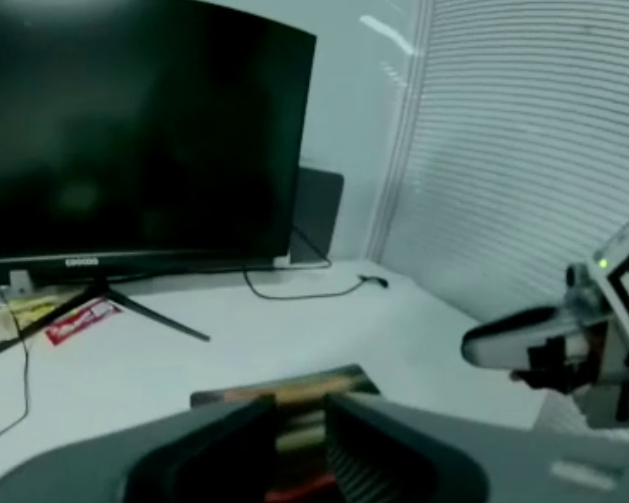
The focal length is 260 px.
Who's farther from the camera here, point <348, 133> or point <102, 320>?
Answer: Point <348, 133> lies farther out.
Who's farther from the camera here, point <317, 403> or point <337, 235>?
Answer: Point <337, 235> lies farther out.
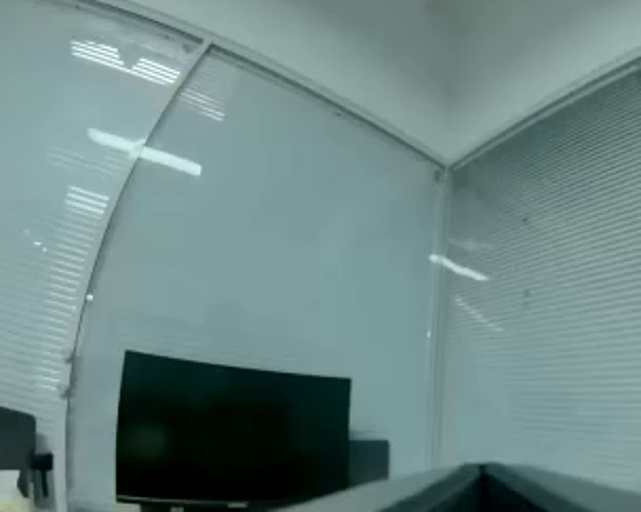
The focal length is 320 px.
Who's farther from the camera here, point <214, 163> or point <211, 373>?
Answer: Point <214, 163> lies farther out.
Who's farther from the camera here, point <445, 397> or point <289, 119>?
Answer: Point <289, 119> lies farther out.
